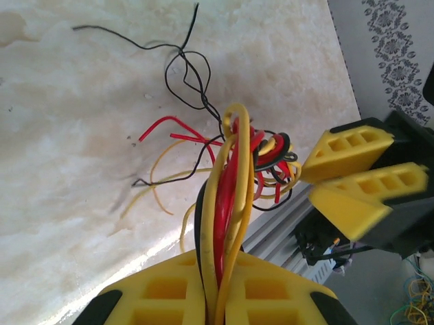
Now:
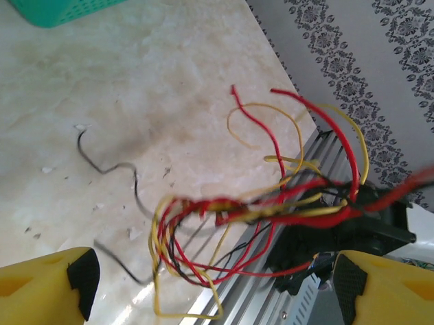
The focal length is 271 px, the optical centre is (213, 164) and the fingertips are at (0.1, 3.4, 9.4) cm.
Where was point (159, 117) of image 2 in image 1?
[235, 79]
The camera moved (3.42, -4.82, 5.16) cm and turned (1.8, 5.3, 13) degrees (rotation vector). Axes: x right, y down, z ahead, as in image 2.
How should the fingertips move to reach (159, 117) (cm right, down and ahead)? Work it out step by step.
Same point in image 1: (235, 79)
Lens distortion: small
With the camera's turn undone = (235, 79) rotated by (-1.8, -5.3, -13) degrees = (191, 88)
Disparity in x = 191 - 159 = 32 px
Pixels from centre = 191 - 213 = -22 px
Depth = (focal length * move right - pixels from centre * move ahead) / disparity = (271 * 3.42 - (-22) * 5.16) / 32 = (926.82 - (-113.52)) / 32 = 1040.34 / 32 = 32.5 cm
Right of the camera = (x - centre x) * depth / focal length = (159 - 213) * 32.5 / 271 = -6.5 cm
Down from the camera = (y - centre y) * depth / focal length = (117 - 164) * 32.5 / 271 = -5.6 cm
Offset = (right, down, depth) - fingertips = (-6.5, -5.6, 32.5) - (0.1, 3.4, 9.4) = (-6.6, -9.0, 23.1) cm
Would the fingertips close on that exact spot? no
